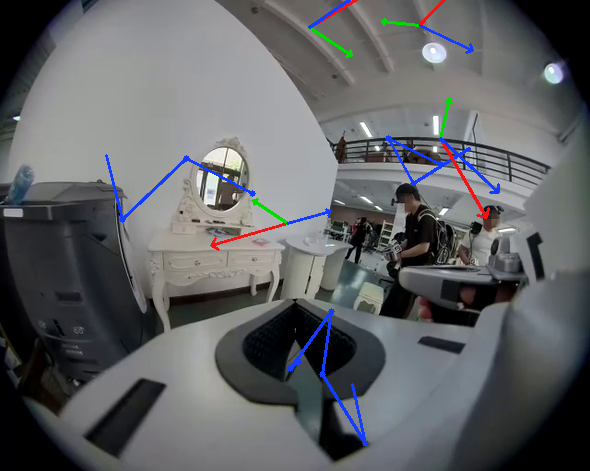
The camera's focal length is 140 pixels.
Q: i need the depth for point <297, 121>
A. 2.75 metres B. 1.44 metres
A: B
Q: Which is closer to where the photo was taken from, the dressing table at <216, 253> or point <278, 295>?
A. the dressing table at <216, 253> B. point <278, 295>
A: A
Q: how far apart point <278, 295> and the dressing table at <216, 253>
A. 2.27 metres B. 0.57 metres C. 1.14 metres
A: C
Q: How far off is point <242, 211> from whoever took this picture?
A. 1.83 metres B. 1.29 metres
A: B
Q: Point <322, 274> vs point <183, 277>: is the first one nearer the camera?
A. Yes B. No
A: B
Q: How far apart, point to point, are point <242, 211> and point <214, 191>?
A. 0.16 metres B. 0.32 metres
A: B
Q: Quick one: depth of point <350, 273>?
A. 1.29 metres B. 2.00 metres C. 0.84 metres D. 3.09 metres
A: D
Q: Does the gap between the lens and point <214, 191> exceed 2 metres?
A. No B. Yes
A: A
